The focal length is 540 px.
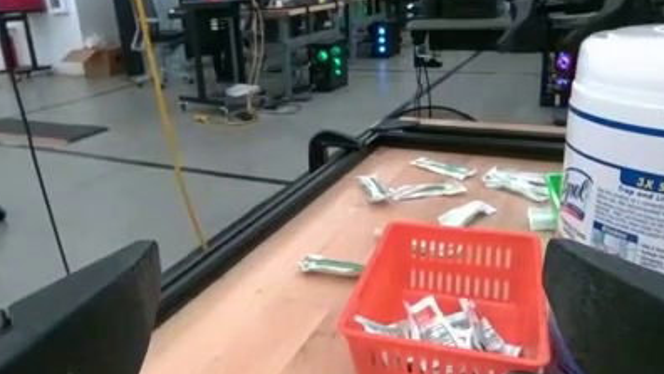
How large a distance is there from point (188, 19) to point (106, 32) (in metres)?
1.818

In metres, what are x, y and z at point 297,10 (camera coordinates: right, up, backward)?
(-0.258, 1.296, -3.935)

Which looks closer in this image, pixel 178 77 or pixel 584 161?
pixel 584 161

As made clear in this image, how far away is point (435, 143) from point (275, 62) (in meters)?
3.439

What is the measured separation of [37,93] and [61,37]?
73.3 cm

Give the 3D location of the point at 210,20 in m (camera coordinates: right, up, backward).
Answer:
(-0.905, 1.230, -3.926)

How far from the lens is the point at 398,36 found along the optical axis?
5096mm

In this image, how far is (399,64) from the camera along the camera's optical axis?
496.7 cm

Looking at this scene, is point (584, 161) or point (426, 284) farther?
point (426, 284)

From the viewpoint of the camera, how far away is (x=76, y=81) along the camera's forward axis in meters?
4.916

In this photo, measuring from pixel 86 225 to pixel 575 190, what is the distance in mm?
2311

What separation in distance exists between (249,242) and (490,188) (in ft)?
0.985

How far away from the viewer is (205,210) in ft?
7.664

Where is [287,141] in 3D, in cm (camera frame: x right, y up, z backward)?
(-26.7, 26.8, -318.8)

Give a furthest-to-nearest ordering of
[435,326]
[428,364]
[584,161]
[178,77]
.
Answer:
1. [178,77]
2. [435,326]
3. [428,364]
4. [584,161]

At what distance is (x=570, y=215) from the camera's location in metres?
0.268

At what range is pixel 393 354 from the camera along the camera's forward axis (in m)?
0.306

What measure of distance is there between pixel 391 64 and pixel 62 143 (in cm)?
290.8

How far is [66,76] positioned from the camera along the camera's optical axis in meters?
5.144

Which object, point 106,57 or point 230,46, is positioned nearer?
point 230,46

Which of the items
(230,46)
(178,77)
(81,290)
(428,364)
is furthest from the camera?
(178,77)

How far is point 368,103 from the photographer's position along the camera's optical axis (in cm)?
395.3

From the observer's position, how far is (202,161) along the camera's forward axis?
9.636 ft
